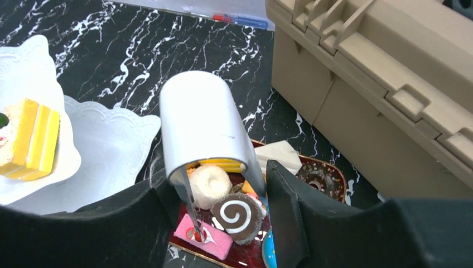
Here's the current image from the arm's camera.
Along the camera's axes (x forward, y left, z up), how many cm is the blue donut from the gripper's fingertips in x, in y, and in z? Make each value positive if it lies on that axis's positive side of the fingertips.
[12.1, -4.3, -11.4]

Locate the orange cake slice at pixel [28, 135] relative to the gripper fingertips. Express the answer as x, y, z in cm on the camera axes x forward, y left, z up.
[5.3, 16.9, 1.9]

